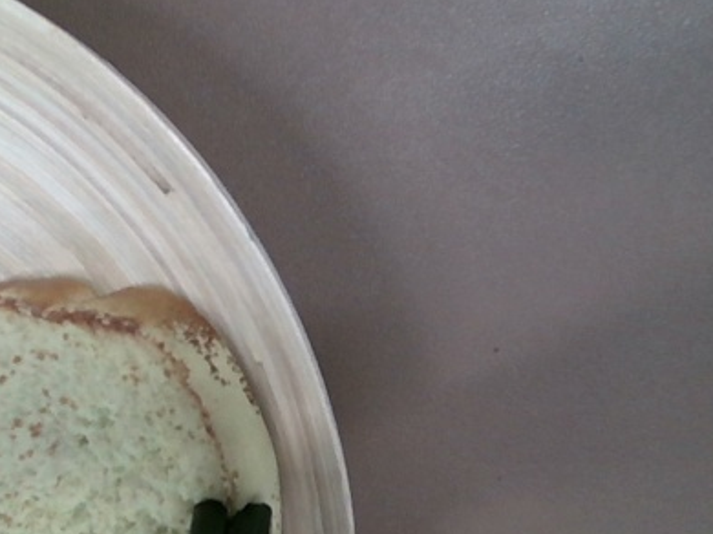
The camera is separated from the spot at x=461, y=480 by 19.7 cm.
The depth of the spot at x=430, y=267 is 19.2 cm.
Weighing the spot at x=218, y=523 against the spot at x=132, y=61 for camera distance, the nearer is the spot at x=218, y=523.
